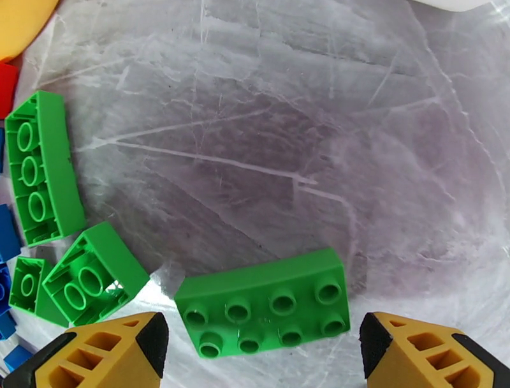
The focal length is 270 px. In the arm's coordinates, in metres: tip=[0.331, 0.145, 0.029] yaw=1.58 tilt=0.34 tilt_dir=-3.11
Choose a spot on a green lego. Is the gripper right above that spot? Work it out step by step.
Green lego: pixel (284, 304)
Going straight down, the gripper lands at: (268, 329)
Error right in the image ≈ 0.005 m
Error up in the image ≈ 0.012 m
Image right, in the arm's axes = (cos(yaw), sin(yaw)) = (cos(1.58), sin(1.58)) = (-0.009, 1.000)
Image up, in the arm's axes = (-sin(yaw), cos(yaw)) = (-1.000, -0.009)
Move = error right · image right + error up · image up = 0.005 · (-0.009, 1.000) + 0.012 · (-1.000, -0.009) = (-0.012, 0.005) m
Goal = tip + move = (0.331, 0.145) + (-0.012, 0.005) = (0.319, 0.150) m
Distance to move = √((-0.012)² + 0.005²) = 0.013 m
Lined up (within 0.02 m)? 0.013 < 0.02, so yes
